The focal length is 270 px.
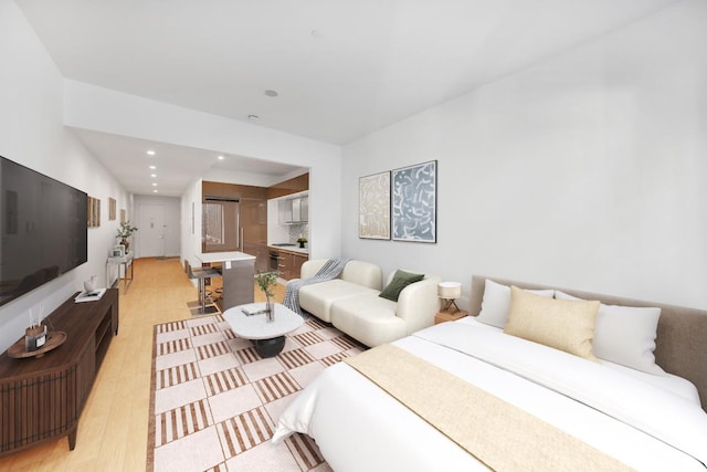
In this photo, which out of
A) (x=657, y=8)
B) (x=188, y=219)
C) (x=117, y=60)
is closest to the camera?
(x=657, y=8)

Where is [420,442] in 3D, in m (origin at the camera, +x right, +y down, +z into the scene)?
(0.28, 0.87, 1.13)

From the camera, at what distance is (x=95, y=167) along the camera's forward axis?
14.1 ft

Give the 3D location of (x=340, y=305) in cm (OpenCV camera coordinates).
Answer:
(-15, 85, 328)

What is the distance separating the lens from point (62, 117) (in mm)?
2777

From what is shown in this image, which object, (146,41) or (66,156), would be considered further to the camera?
(66,156)

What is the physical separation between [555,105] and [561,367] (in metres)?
2.18

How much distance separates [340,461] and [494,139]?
3.04 m

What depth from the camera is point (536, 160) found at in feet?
8.30

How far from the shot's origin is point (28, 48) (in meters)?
2.02

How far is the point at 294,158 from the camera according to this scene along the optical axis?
4.52 m

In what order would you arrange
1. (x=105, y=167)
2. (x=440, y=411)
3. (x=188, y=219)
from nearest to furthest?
1. (x=440, y=411)
2. (x=105, y=167)
3. (x=188, y=219)

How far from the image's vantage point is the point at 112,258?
17.0 ft

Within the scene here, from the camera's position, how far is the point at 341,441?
54.2 inches

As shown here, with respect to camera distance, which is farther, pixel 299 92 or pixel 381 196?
pixel 381 196

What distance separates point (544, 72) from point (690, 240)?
1.75 meters

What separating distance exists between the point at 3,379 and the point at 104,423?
0.72m

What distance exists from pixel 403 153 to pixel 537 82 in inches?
66.8

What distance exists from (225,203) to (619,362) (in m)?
7.25

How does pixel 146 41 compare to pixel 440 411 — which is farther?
pixel 146 41

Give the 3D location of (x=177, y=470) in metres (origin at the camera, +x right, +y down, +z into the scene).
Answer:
(-1.00, 1.33, 1.52)

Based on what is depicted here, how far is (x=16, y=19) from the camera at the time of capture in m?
1.83

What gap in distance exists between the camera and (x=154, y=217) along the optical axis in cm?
1040
